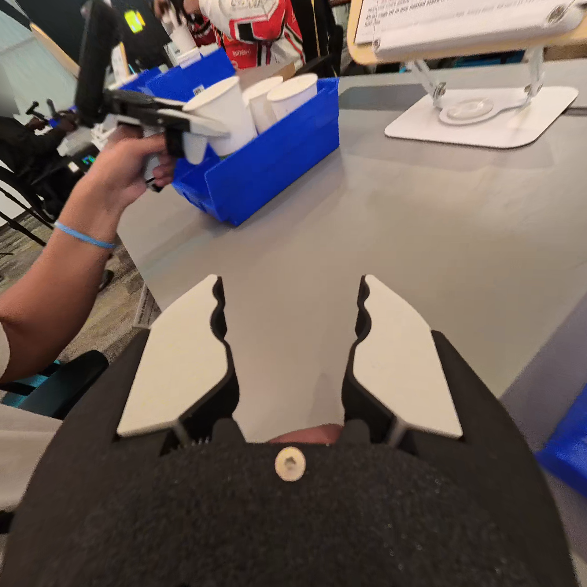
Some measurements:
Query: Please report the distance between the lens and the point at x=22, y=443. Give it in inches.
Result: 9.3 inches.
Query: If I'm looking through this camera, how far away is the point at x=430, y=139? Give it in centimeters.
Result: 39.4 centimeters.
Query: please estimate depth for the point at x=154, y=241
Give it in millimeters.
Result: 485 millimeters.
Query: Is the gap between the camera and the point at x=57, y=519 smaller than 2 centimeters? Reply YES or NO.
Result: NO.
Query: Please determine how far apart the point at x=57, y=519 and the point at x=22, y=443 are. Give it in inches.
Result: 12.2 inches.
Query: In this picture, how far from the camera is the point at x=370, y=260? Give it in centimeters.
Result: 29.3 centimeters.
